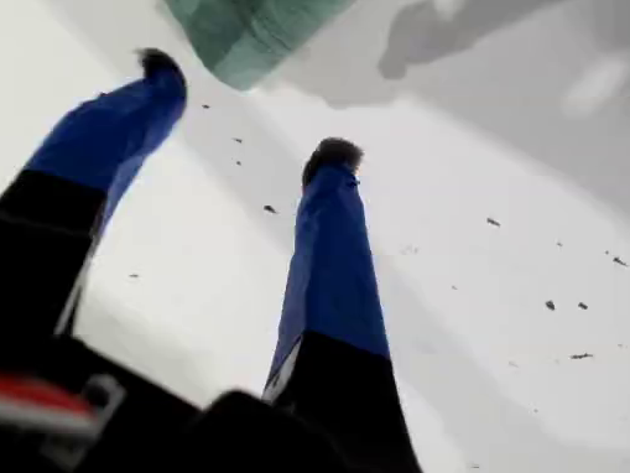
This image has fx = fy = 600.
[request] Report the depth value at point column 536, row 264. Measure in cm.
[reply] 18.9 cm
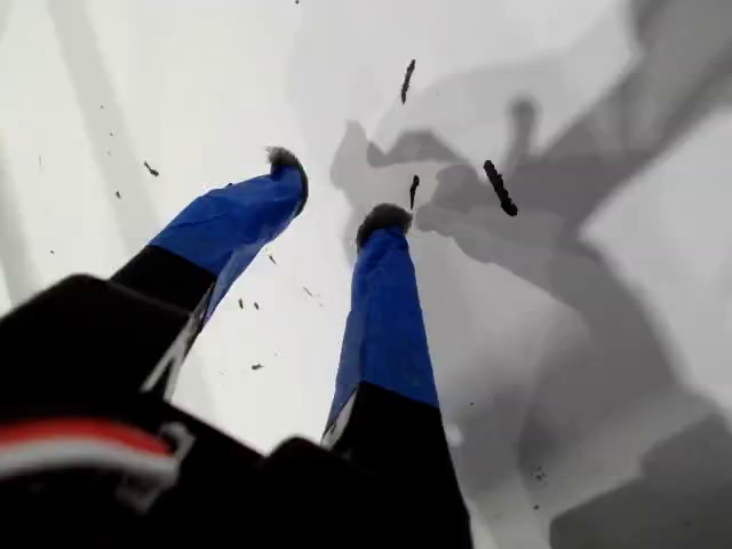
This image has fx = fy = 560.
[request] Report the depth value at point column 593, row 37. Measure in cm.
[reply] 12.0 cm
